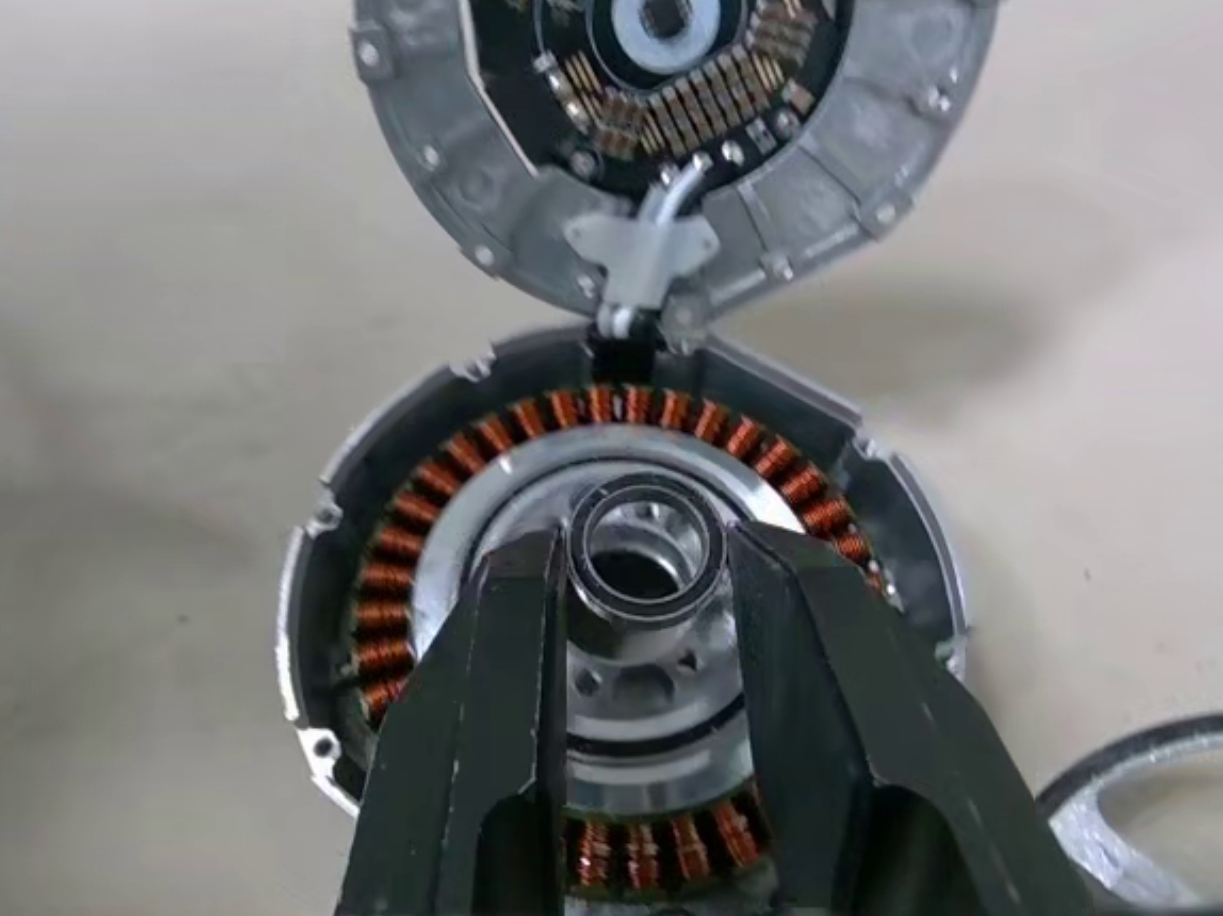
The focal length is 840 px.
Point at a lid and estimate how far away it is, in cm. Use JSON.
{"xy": [636, 133], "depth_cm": 12.3}
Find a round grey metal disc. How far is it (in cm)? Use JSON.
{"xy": [844, 182], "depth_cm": 12.2}
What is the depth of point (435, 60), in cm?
12.0
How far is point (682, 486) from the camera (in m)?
0.114
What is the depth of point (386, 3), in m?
0.116
